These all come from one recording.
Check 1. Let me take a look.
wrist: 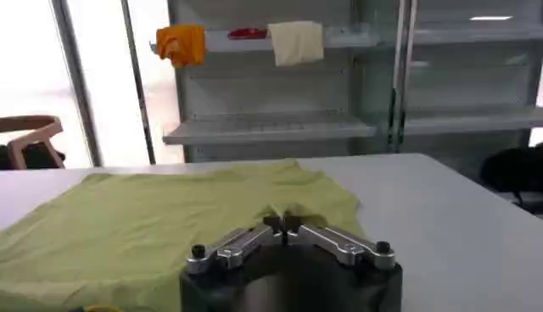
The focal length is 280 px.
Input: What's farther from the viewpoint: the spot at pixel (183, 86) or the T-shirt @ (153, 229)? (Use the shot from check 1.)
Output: spot at pixel (183, 86)
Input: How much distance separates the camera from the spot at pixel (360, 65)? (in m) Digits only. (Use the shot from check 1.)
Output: 1.37
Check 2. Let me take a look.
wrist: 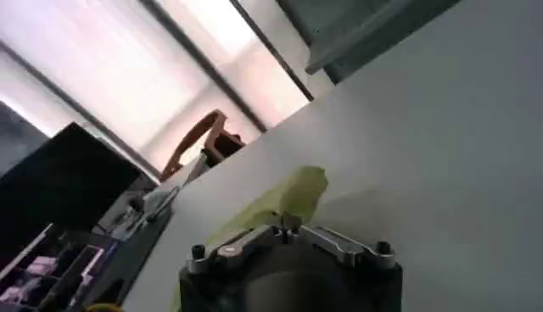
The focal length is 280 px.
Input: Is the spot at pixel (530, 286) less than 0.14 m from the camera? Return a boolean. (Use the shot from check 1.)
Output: false
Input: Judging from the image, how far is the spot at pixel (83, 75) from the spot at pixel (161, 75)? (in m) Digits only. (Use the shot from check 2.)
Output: 0.69
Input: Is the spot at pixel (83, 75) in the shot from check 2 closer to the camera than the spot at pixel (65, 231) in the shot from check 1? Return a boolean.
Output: false
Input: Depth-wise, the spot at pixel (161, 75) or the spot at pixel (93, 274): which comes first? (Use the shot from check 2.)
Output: spot at pixel (93, 274)
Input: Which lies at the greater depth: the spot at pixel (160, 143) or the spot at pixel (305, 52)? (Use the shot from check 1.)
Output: spot at pixel (160, 143)
